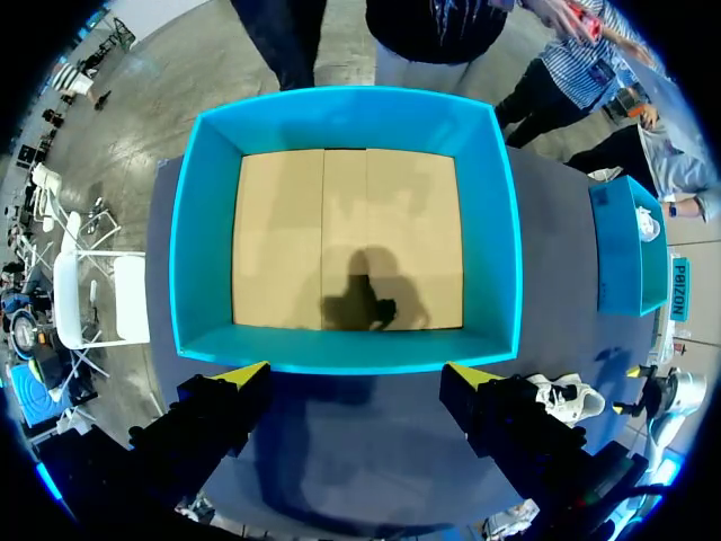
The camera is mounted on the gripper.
Quick one: depth of the surface at [161, 302]? Give it in cm. Just the number.
=> 33.9
Find the distance between the surface at [416, 245] and the camera. Give it in cm. Just the number.
=> 33.8
Find the depth of the surface at [243, 339]. Give it in cm. Just the number.
=> 26.3
